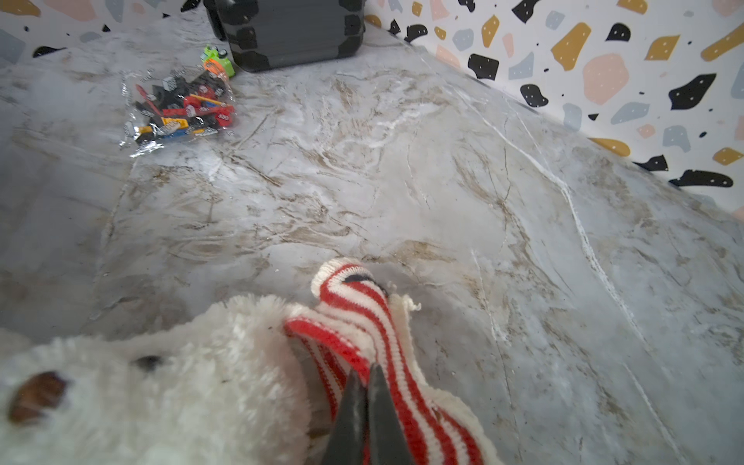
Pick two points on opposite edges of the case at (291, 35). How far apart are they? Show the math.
Physical span: about 24.7 cm
Endpoints: (216, 35), (362, 35)
Span in pixels = 362 - 216 = 146 px
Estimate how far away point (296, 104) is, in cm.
38.3
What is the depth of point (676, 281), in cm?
28.5
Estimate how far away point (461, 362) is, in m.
0.228
